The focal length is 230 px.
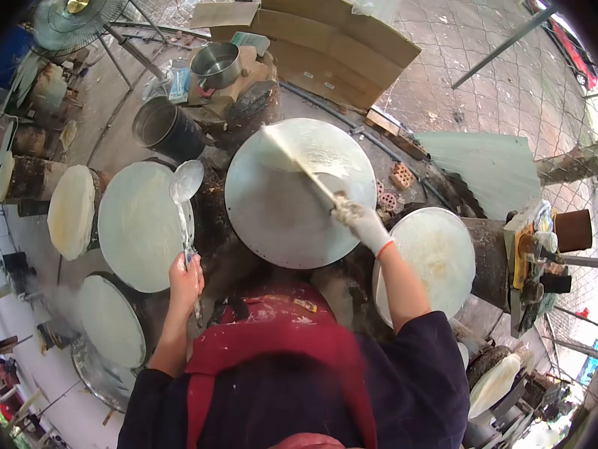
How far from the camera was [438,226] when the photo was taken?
587 mm

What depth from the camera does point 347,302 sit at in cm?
133.1

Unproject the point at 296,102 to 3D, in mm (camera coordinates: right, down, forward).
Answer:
(-8, -756, 1278)

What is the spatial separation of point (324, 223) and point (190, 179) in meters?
0.326

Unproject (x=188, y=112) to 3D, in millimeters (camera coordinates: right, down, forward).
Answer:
(-370, -390, 653)

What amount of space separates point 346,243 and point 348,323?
976 millimetres

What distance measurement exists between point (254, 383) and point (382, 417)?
0.452 ft

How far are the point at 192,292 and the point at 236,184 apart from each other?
0.290 metres

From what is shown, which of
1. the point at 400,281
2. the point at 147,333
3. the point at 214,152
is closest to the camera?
the point at 400,281

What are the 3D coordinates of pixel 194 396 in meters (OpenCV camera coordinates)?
(-0.107, 0.174, 0.168)

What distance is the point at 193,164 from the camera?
412mm

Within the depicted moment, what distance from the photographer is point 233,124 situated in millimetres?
652

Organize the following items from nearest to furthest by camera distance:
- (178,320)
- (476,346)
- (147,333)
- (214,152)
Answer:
(178,320), (147,333), (476,346), (214,152)

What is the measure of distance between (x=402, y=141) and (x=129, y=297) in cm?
161.9

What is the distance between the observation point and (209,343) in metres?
0.276

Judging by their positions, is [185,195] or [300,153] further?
[300,153]

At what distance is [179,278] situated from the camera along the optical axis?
0.359 meters

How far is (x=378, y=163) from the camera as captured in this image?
4.316 ft

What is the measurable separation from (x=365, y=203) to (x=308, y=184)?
0.161 metres

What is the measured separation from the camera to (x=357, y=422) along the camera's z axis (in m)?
0.153

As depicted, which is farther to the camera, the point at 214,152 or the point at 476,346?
the point at 214,152

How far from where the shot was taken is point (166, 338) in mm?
332
